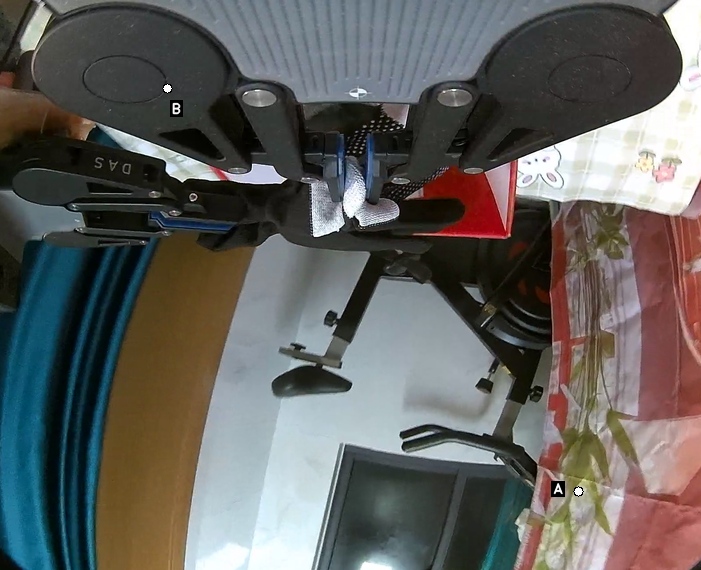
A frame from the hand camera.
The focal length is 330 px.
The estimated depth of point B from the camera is 0.050 meters.
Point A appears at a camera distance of 0.476 meters.
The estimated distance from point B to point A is 0.825 meters.
